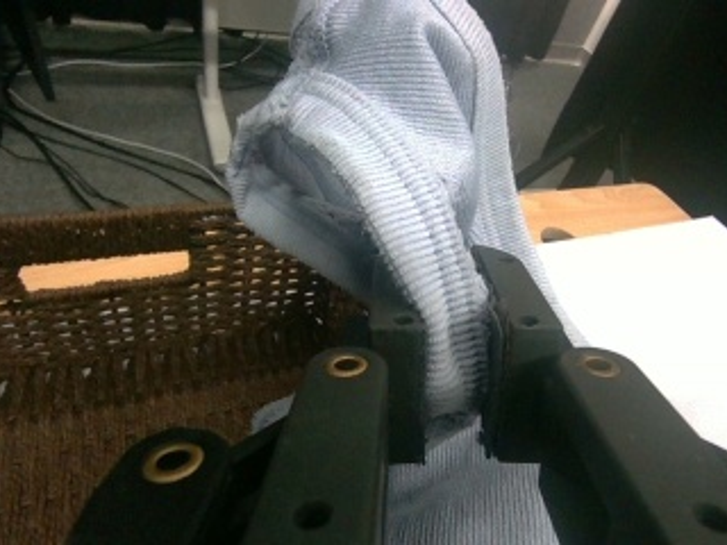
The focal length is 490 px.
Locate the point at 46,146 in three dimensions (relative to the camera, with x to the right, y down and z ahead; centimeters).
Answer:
(-84.7, -33.9, 138.0)

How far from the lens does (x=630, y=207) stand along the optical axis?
24.50 inches

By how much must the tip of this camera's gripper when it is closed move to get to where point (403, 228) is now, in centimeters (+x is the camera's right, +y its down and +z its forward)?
(-1.0, -1.6, -2.1)

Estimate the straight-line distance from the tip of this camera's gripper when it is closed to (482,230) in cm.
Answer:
3.5

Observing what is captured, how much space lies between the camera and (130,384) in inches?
12.30

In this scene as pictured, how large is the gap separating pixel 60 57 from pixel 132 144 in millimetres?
514

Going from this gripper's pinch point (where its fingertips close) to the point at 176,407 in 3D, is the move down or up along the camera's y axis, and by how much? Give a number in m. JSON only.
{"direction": "down", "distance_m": 0.075}

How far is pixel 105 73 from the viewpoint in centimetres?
165.7

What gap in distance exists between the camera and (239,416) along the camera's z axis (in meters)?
0.312

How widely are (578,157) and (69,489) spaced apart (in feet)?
5.435

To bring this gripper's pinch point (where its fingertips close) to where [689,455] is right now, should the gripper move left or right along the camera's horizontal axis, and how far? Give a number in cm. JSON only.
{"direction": "right", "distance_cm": 1.9}

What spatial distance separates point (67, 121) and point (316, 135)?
1649mm

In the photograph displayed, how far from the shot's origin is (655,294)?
48.3 centimetres

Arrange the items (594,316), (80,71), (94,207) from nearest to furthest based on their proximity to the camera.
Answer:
(594,316) < (94,207) < (80,71)

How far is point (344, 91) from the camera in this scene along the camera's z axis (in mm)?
104

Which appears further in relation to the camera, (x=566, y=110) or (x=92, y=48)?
(x=92, y=48)

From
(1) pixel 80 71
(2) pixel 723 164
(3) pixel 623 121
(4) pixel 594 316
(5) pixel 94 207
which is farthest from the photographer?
(1) pixel 80 71

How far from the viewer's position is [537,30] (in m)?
2.375

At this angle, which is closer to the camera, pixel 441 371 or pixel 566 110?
pixel 441 371

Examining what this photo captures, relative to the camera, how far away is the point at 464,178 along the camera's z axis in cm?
11.5

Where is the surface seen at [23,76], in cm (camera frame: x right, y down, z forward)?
(-102.5, -59.6, 156.3)

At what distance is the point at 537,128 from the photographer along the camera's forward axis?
2.052 m

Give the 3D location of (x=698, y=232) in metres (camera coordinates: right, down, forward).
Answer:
(0.414, -0.049, 0.579)

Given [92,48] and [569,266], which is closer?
[569,266]

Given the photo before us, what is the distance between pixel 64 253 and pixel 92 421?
104 mm

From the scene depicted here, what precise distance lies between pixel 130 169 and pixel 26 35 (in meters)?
0.367

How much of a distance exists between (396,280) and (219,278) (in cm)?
23.3
